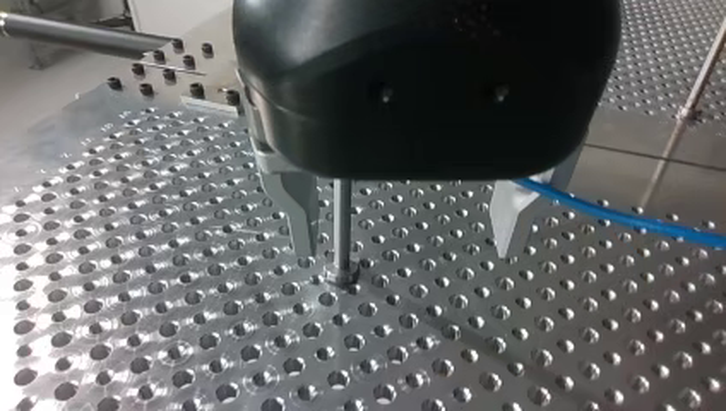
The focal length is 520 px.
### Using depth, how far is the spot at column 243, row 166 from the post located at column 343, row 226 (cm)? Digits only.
12.3

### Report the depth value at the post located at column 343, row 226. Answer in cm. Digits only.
24.2

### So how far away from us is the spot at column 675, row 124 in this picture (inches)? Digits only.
15.9

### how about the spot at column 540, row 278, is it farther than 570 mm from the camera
Nope

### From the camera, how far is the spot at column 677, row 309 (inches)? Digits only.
10.0

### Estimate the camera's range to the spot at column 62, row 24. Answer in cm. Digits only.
58.8

